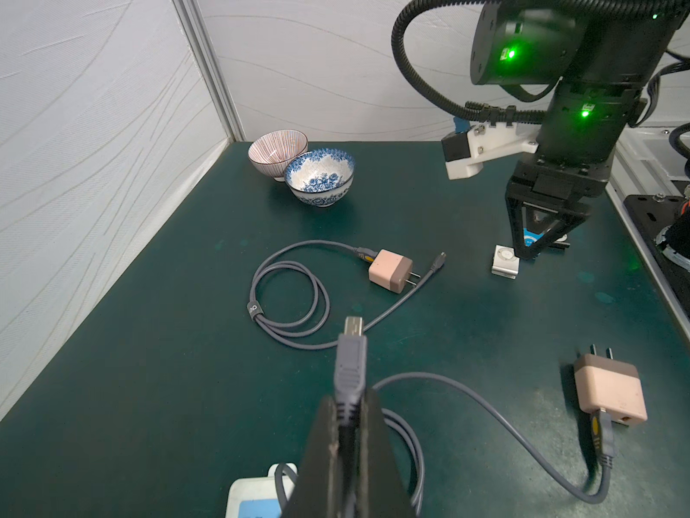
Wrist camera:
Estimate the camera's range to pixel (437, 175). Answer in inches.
20.4 inches

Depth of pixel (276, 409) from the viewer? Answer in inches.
12.0 inches

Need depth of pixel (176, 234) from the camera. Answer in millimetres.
499 millimetres

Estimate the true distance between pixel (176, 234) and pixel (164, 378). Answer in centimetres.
24.9 centimetres

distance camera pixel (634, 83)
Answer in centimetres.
20.0 centimetres

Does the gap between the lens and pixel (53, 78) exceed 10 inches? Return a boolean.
True

